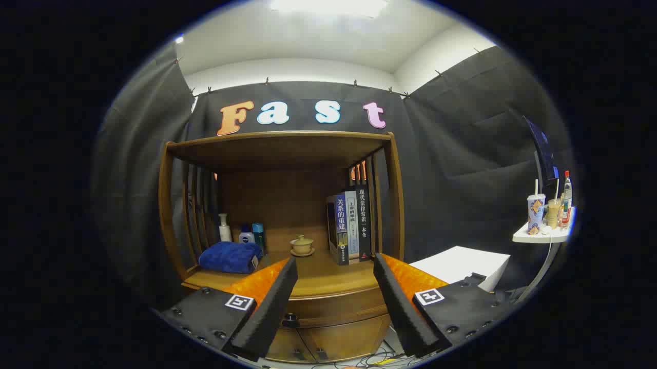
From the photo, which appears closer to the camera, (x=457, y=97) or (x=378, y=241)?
(x=378, y=241)

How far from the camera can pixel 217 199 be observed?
0.56m

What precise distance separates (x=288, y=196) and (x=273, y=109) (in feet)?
2.48

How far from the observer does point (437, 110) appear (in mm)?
1072

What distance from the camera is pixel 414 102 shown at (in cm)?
127.8

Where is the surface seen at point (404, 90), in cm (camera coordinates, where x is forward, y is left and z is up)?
(145.3, -80.1, 131.8)

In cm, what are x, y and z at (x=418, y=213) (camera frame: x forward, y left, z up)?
(118.8, -65.8, -20.4)

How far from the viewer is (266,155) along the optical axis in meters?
0.46

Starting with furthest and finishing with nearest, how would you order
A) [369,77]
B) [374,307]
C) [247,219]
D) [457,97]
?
1. [369,77]
2. [457,97]
3. [247,219]
4. [374,307]

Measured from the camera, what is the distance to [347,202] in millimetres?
496

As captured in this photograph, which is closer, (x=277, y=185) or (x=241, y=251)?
(x=241, y=251)

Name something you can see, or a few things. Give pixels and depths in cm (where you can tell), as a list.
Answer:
- drawer (333,310): 30.3 cm
- folded blue towel (230,258): 38.8 cm
- little lidded cup (302,245): 56.0 cm
- flat countertop (328,279): 38.2 cm
- white pump bottle (225,228): 54.2 cm
- small white shelf (541,236)

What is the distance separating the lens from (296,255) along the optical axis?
0.57 metres

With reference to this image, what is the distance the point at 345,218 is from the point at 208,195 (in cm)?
48.8

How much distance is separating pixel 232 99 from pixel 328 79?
2.940 ft

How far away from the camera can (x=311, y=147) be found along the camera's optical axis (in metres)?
0.43

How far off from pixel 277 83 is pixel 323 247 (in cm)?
133.8

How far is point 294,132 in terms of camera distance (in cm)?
35.0
